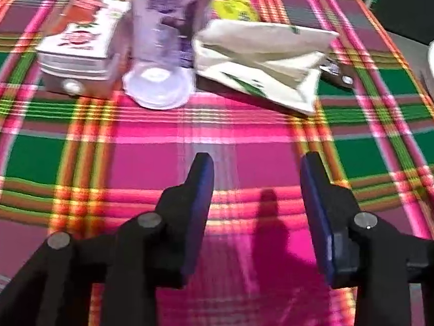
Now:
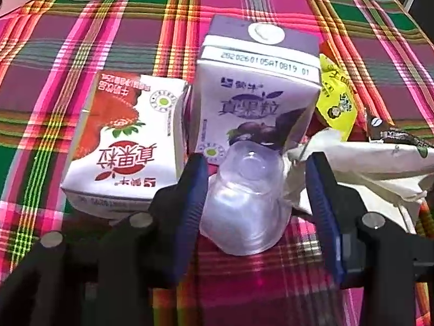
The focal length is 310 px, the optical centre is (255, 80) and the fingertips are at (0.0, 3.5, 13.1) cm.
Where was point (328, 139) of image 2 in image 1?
[219, 22]
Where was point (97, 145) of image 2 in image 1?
[63, 30]
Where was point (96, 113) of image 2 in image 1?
[68, 16]
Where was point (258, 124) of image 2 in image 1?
[173, 17]
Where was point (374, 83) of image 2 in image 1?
[290, 20]
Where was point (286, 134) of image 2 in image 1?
[192, 25]
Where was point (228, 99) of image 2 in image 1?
out of view
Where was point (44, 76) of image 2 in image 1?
[34, 11]
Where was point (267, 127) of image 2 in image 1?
[180, 20]
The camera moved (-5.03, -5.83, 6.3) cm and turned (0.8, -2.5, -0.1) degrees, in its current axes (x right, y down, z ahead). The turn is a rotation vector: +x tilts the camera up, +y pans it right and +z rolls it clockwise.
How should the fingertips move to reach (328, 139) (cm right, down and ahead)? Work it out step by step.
In image 1: (219, 22)
Lens distortion: small
Corrected for the turn = (219, 22) rotated by (-0.8, 2.5, 0.1) degrees = (233, 27)
Disparity in y = 27 - 139 = -112 px
Pixels from centre = 27 - 80 = -53 px
Depth = (focal length * move down - pixels from centre * move ahead) / disparity = (310 * (-5.83) - (-53) * 6.3) / (-112) = (-1807.3 - (-333.9)) / (-112) = -1473.4 / (-112) = 13.2 cm
Right of the camera = (x - centre x) * depth / focal length = (328 - 255) * 13.2 / 310 = 3.1 cm
Down from the camera = (y - centre y) * depth / focal length = (139 - 80) * 13.2 / 310 = 2.5 cm
Offset = (right, down, depth) - fingertips = (3.1, 2.5, 13.2) - (0.0, 3.5, 13.1) = (3.1, -1.0, 0.1) cm
Would the fingertips close on that exact spot? maybe
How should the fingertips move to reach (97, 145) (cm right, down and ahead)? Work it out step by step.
In image 1: (63, 30)
Lens distortion: too large to triangulate
Depth ≈ 11.6 cm
Right of the camera ≈ -6.6 cm
Down from the camera ≈ 2.7 cm
Offset = (right, down, depth) - fingertips = (-6.6, 2.7, 11.6) - (0.0, 3.5, 13.1) = (-6.6, -0.8, -1.5) cm
Would the fingertips close on that exact spot? no
